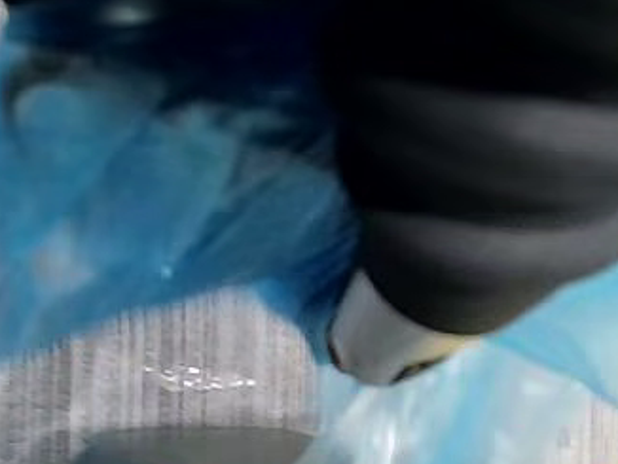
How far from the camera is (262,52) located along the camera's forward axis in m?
0.09

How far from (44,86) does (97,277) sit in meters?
0.04

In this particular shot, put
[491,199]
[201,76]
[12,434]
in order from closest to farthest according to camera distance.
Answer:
[491,199] → [201,76] → [12,434]

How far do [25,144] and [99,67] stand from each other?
20mm

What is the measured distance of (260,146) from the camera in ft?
0.33

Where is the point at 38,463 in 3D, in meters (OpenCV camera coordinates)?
(-0.253, 0.215, 0.496)

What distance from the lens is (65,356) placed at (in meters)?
0.52

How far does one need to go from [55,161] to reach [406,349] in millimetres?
69

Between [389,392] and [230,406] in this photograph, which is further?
[230,406]

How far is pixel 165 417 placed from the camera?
56.8 cm

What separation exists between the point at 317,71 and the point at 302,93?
18 mm

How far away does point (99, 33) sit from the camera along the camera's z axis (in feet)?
0.30

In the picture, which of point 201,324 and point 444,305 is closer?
point 444,305

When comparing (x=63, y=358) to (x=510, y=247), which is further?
(x=63, y=358)

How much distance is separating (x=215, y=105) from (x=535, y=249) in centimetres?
5.6

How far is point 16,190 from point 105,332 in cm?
48.2

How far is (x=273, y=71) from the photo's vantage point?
0.303 ft

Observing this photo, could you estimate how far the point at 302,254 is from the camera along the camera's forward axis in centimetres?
10.8

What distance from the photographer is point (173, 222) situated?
0.348ft

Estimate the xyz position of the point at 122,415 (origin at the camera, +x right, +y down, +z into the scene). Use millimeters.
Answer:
(-187, 183, 543)

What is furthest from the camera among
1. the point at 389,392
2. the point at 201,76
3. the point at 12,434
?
the point at 12,434

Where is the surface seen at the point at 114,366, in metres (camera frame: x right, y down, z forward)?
(-0.194, 0.133, 0.547)

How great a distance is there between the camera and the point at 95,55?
9.5 centimetres
